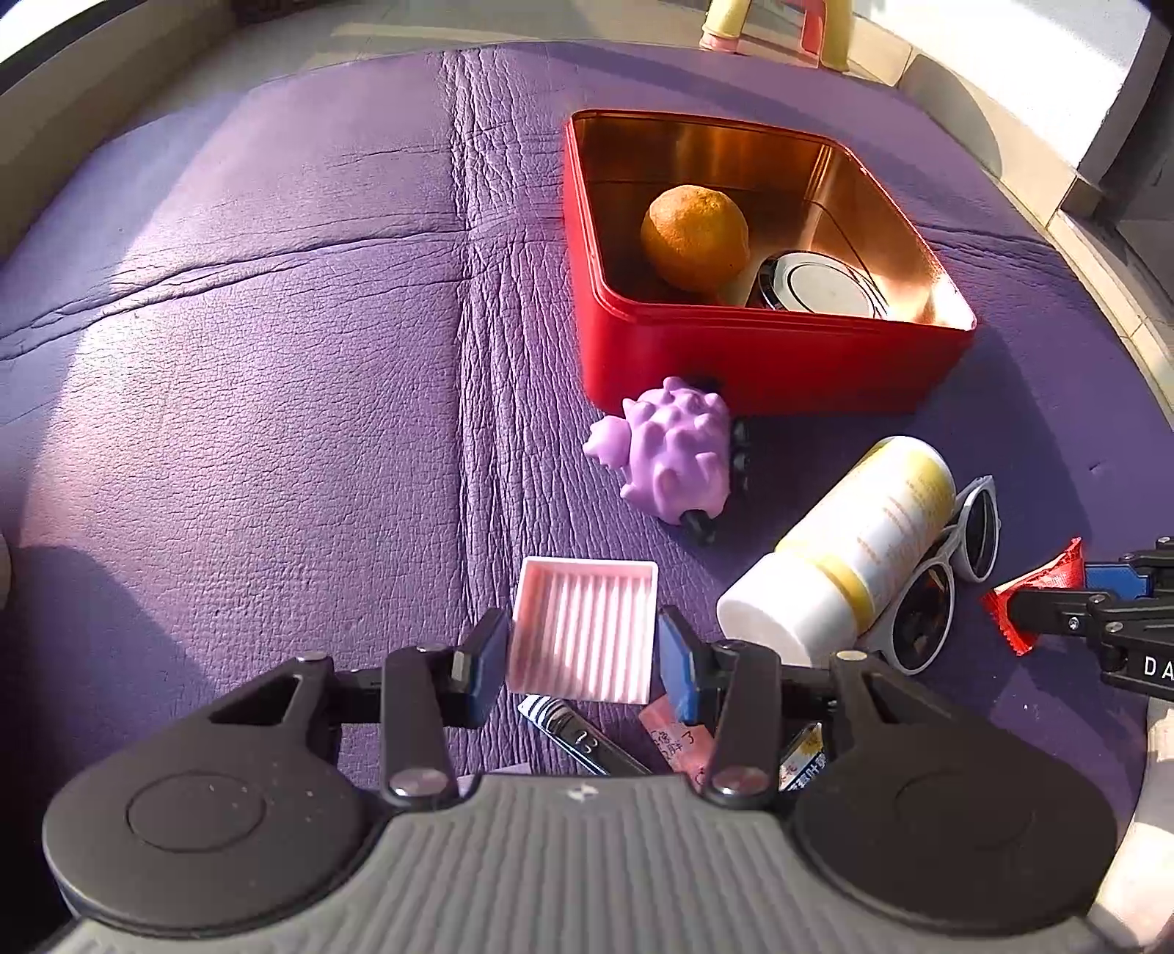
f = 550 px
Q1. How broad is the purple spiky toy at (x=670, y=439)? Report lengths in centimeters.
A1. Around 5.0 centimeters

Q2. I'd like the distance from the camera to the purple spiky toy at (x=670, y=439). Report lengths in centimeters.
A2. Around 18.9 centimeters

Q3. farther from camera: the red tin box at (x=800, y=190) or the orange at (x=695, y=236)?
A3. The red tin box

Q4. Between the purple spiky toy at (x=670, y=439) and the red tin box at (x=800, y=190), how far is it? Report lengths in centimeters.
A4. Around 25.4 centimeters

